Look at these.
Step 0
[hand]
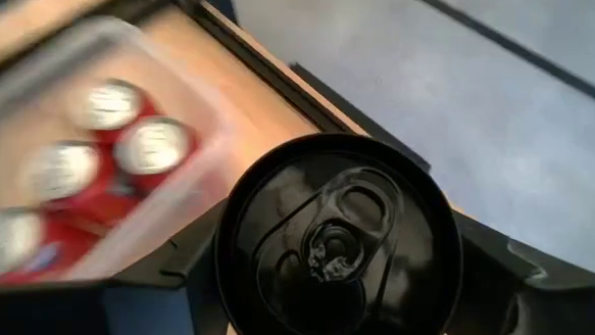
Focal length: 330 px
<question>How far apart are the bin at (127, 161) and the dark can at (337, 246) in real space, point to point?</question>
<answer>~244 millimeters.</answer>
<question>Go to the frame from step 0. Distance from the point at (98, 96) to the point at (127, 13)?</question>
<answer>~273 millimeters.</answer>
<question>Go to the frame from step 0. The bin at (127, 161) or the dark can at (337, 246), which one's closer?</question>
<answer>The dark can.</answer>
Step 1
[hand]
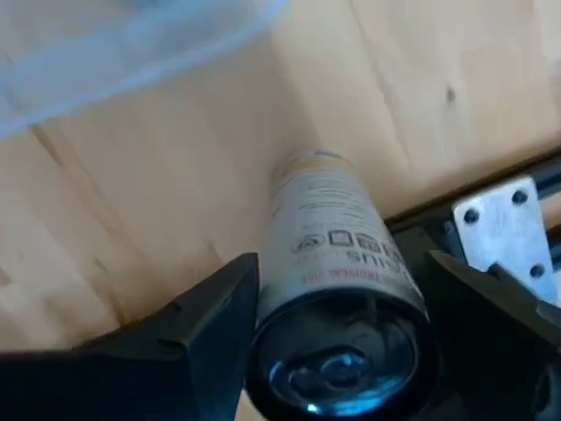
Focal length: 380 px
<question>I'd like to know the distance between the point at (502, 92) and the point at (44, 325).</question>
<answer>~349 millimeters.</answer>
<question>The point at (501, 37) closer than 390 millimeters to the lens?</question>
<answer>Yes.</answer>
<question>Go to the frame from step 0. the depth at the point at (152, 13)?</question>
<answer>~509 millimeters.</answer>
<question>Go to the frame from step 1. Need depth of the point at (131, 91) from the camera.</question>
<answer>~229 millimeters.</answer>
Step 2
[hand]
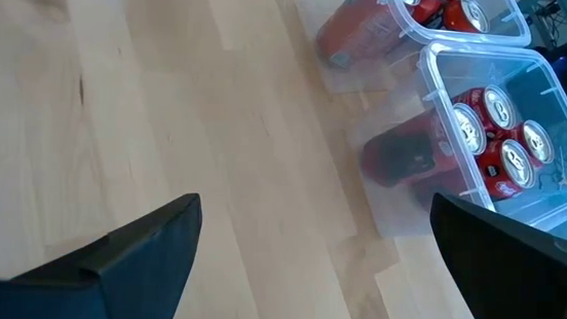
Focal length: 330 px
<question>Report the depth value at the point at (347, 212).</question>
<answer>~379 millimeters.</answer>
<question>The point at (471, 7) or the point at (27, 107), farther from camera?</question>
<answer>The point at (471, 7).</answer>
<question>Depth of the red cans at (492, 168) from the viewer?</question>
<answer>~342 millimeters.</answer>
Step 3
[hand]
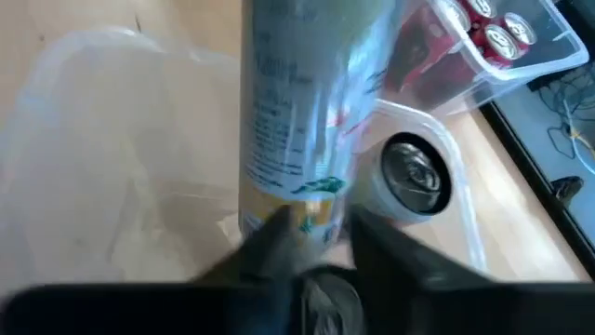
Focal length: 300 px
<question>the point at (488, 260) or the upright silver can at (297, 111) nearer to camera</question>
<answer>The upright silver can at (297, 111).</answer>
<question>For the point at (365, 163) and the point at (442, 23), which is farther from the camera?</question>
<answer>The point at (442, 23).</answer>
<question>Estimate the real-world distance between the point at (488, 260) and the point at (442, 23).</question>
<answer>~303 millimeters.</answer>
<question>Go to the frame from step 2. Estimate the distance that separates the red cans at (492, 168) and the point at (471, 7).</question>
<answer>~221 millimeters.</answer>
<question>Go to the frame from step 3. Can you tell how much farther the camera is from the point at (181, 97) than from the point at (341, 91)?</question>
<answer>~210 millimeters.</answer>
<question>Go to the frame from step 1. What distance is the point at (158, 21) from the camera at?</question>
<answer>~215 millimeters.</answer>
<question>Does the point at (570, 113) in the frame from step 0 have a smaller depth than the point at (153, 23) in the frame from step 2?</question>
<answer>No.</answer>
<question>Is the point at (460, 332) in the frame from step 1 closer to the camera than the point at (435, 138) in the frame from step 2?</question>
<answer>Yes.</answer>
